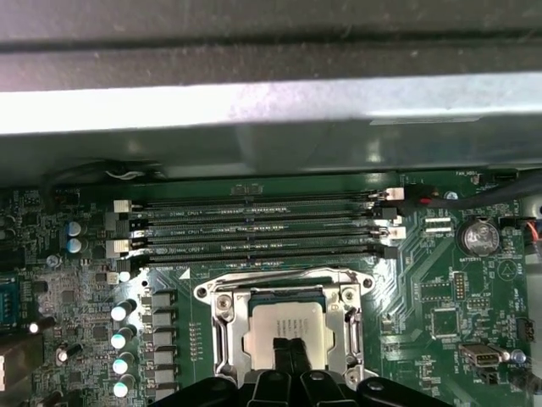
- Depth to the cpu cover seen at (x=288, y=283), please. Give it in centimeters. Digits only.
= 18.8
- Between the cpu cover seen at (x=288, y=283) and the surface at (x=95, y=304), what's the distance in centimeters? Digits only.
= 10.9
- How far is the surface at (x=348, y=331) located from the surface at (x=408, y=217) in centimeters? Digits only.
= 7.3
